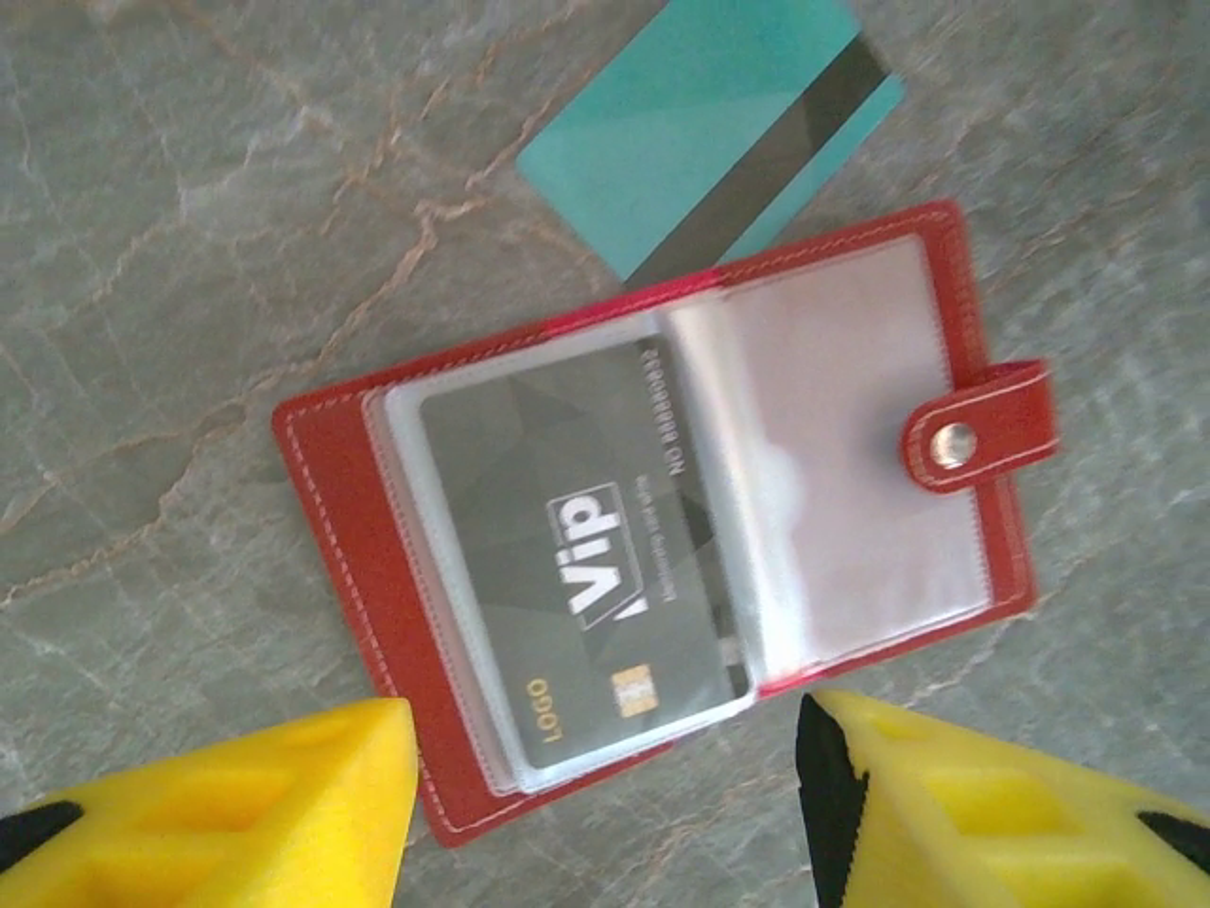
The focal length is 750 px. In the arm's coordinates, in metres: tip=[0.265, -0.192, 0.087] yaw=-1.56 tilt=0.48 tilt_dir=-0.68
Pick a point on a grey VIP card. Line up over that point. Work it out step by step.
Grey VIP card: pixel (587, 549)
Where the gripper would land: (510, 595)
Gap right in the image ≈ 0.016 m
Gap up in the image ≈ 0.009 m
Image right, in the arm's axes = (cos(yaw), sin(yaw)) = (cos(-1.56), sin(-1.56)) = (0.011, -1.000)
Image up, in the arm's axes = (-sin(yaw), cos(yaw)) = (1.000, 0.011)
Move = gap right * image right + gap up * image up = 0.016 * (0.011, -1.000) + 0.009 * (1.000, 0.011) = (0.009, -0.016) m
Target = tip + move = (0.265, -0.192) + (0.009, -0.016) = (0.274, -0.208) m
Length of the move = sqrt(0.009^2 + (-0.016)^2) = 0.018 m
Lined up before the move (within 0.02 m)? 0.018 < 0.02, so yes
